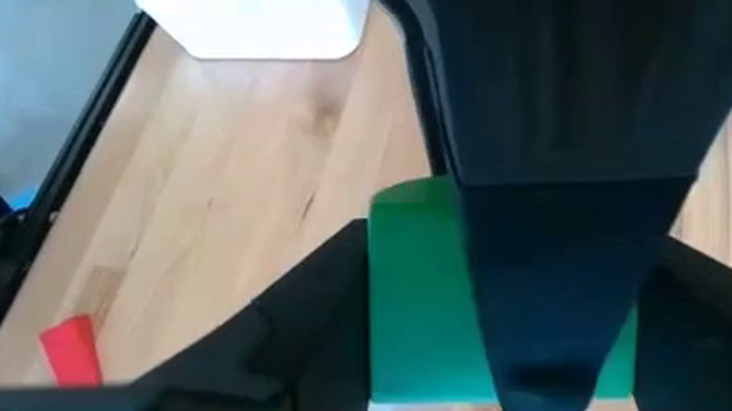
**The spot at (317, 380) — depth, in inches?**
2.6

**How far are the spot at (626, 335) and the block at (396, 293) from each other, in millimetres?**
34

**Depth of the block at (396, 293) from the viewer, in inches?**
3.6

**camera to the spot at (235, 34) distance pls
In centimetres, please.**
58.6

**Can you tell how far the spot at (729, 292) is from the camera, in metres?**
0.074

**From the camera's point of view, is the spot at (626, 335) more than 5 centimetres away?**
yes

